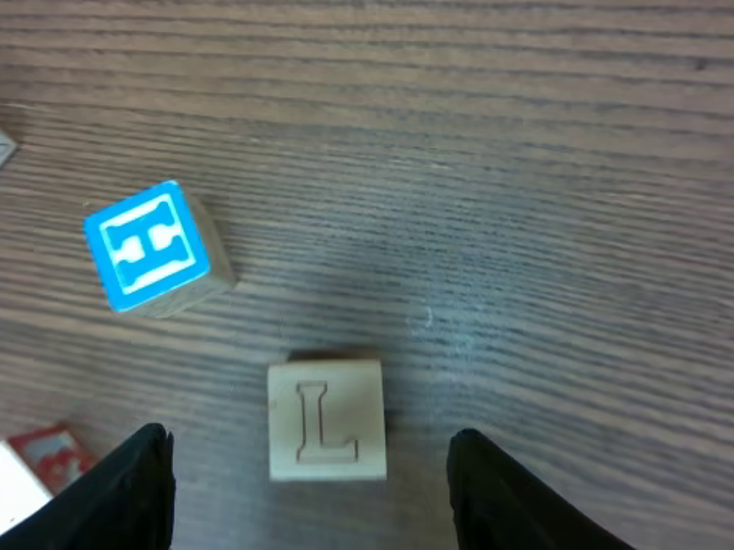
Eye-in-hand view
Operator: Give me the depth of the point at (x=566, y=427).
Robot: Approximately 15.7 centimeters
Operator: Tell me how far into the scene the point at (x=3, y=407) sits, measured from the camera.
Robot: Approximately 15.6 centimeters
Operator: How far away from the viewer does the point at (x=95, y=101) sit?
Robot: Approximately 17.4 centimeters
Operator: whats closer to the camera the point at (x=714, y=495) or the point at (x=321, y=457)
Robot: The point at (x=321, y=457)
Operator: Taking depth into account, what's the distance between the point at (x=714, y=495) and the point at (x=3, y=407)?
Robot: Approximately 22.4 centimeters
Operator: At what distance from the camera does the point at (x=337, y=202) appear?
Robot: Approximately 16.7 centimeters
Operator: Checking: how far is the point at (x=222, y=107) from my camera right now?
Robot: Approximately 17.4 centimeters
